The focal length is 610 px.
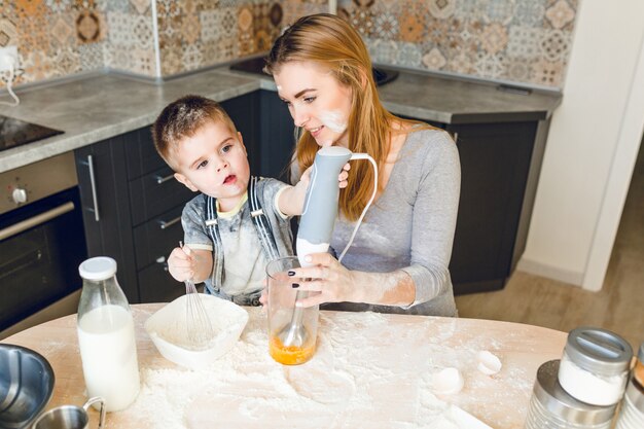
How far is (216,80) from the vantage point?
2.60 m

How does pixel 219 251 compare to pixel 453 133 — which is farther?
pixel 453 133

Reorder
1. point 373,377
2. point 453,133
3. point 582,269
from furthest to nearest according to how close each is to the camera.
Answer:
point 582,269 > point 453,133 > point 373,377

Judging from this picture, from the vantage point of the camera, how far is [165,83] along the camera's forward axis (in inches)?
100

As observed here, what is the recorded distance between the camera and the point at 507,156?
2.41 m

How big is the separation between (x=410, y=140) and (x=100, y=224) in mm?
1158

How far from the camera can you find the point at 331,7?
2.88 metres

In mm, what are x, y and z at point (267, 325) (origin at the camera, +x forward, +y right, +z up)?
(1126, -100, -205)

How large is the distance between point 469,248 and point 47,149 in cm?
167

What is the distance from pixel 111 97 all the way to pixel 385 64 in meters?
1.31

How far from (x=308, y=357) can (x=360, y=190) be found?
1.54ft

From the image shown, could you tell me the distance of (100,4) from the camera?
8.36ft

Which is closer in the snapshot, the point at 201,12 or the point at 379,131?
the point at 379,131

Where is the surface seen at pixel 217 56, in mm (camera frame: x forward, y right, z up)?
(2824, -483, 733)

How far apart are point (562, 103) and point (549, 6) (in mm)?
400

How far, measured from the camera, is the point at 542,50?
102 inches

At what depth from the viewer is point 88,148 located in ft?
6.30

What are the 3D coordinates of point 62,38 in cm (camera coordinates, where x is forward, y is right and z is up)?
(243, -103, 70)

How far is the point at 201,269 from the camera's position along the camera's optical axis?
1.27 m

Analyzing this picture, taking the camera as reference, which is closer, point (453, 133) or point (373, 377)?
point (373, 377)

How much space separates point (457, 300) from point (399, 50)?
47.0 inches

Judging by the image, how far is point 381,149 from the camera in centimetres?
139

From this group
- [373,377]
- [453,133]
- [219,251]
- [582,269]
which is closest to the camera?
[373,377]
